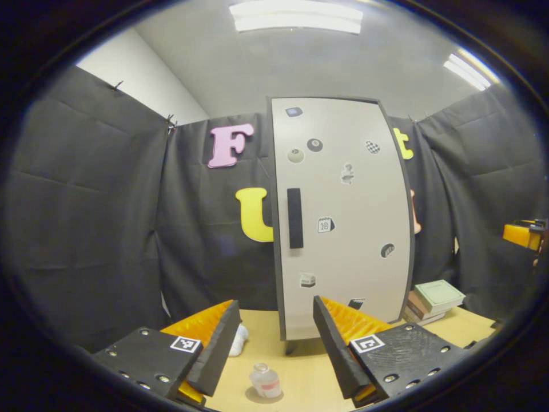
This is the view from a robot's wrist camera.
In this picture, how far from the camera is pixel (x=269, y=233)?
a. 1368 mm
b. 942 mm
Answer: b
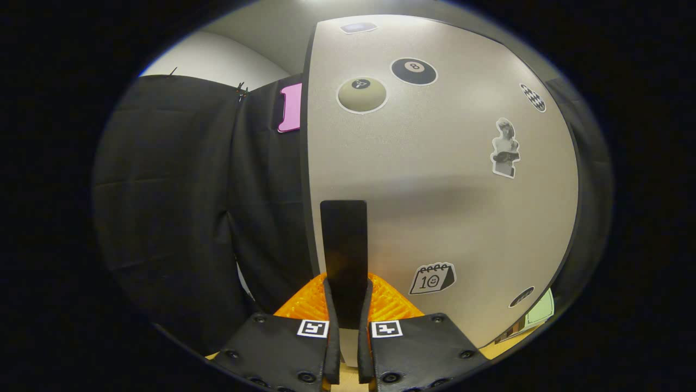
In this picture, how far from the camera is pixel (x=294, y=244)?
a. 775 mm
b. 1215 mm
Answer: a
